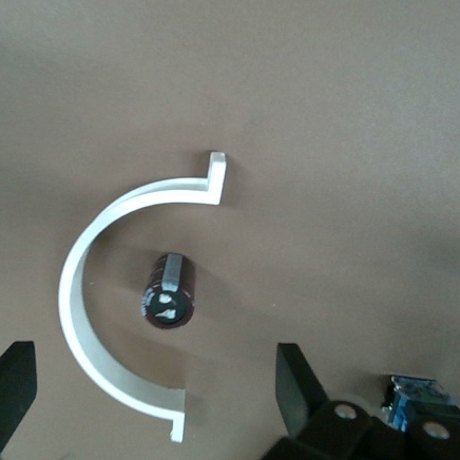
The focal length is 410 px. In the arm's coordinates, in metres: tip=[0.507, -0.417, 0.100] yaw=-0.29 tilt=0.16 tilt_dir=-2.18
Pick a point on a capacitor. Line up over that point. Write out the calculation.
Capacitor: pixel (168, 304)
Spot straight below the gripper: (168, 298)
Gap right in the picture ~ 0.000 m
Gap up in the picture ~ -0.003 m
Picture right, in the arm's axes = (cos(yaw), sin(yaw)) = (cos(-0.29), sin(-0.29)) = (0.958, -0.286)
Picture up, in the arm's axes = (-sin(yaw), cos(yaw)) = (0.286, 0.958)
Move = gap right * picture right + gap up * picture up = 0.000 * (0.958, -0.286) + (-0.003) * (0.286, 0.958) = (-0.001, -0.003) m
New position = tip + move = (0.507, -0.417) + (-0.001, -0.003) = (0.506, -0.420) m
Length of the move = sqrt((-0.001)**2 + (-0.003)**2) = 0.003 m
Lined up before moving (within 0.02 m)? 0.003 < 0.02, so yes
